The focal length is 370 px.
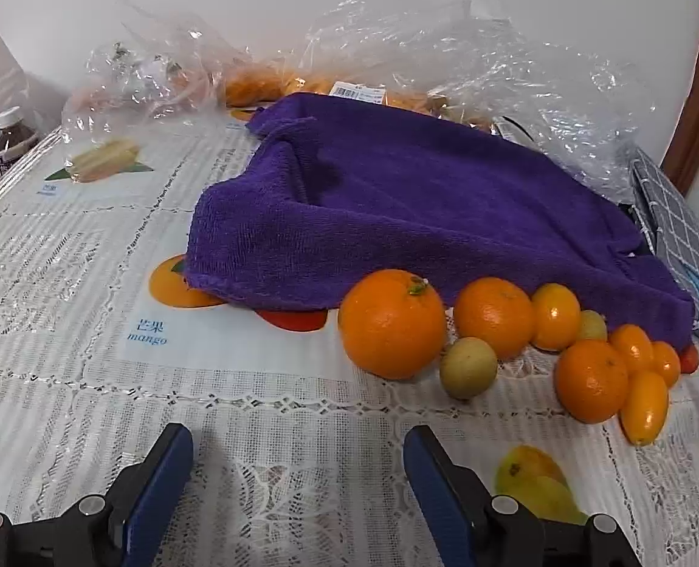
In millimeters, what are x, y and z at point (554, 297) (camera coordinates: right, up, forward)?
(104, -4, 169)

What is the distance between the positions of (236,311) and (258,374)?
33 millimetres

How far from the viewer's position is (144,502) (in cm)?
6.0

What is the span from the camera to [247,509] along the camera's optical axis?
0.096 metres

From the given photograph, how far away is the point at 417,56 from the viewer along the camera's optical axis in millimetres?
389

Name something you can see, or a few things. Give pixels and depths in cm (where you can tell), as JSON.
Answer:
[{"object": "long oval orange fruit", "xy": [644, 406]}, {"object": "purple fuzzy towel", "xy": [427, 217]}, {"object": "little yellow-green round fruit", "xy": [468, 367], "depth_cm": 13.8}, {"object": "green stem", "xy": [417, 286], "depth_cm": 13.7}]

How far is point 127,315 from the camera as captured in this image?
0.453 feet

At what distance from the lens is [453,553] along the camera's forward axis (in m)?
0.061

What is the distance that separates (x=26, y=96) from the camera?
29.7cm

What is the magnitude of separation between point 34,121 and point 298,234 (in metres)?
0.457

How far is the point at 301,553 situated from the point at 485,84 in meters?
0.468

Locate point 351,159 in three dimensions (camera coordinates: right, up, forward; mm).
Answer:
(3, 96, 279)

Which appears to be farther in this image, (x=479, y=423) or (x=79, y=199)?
(x=79, y=199)

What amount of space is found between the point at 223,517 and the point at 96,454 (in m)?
0.049

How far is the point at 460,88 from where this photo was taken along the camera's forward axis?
1.289ft

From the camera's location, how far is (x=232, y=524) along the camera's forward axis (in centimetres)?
9.1

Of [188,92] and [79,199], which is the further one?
[188,92]

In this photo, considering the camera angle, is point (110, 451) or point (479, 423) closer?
point (110, 451)
